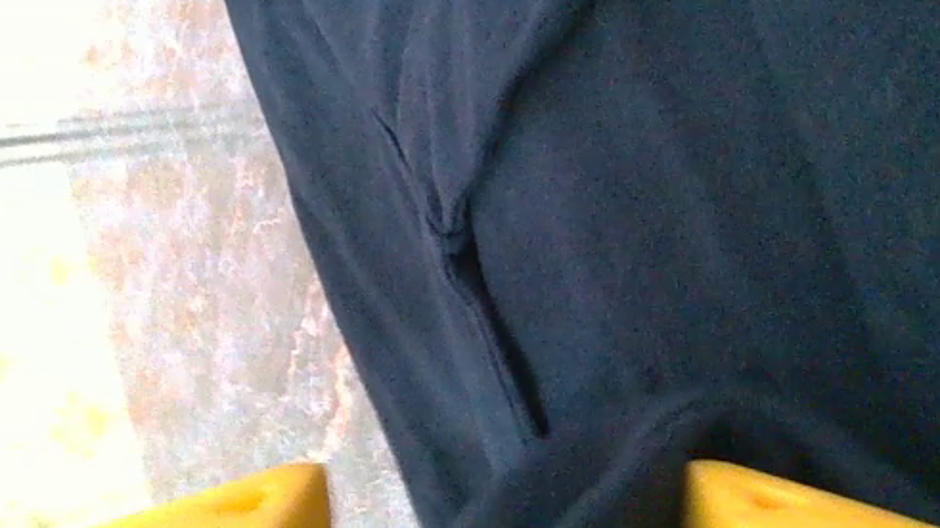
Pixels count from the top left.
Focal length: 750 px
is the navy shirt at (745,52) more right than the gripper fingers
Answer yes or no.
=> yes
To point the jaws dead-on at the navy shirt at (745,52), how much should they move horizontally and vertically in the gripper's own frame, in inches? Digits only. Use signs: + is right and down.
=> [1.4, -1.8]
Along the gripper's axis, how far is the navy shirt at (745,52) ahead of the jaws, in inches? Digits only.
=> 1.8
